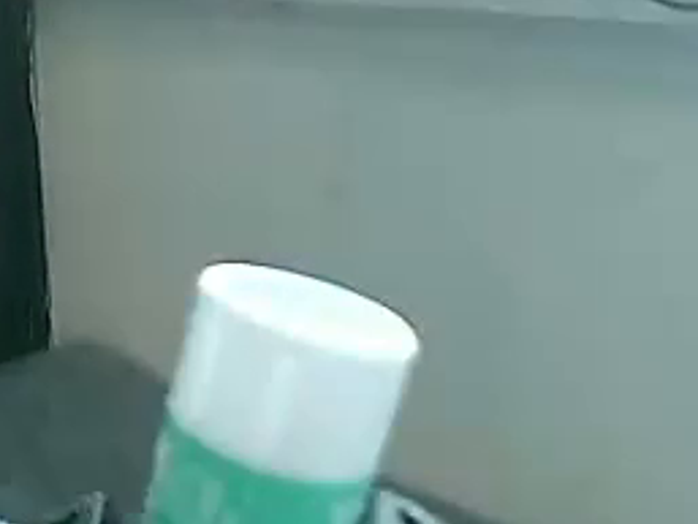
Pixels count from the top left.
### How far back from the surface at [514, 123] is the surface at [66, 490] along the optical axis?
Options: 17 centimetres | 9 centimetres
9 centimetres

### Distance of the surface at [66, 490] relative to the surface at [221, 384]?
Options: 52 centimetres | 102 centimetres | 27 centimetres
52 centimetres

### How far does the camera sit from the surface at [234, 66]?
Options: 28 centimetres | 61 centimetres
61 centimetres

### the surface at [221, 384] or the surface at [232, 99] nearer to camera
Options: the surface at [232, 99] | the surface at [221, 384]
the surface at [221, 384]

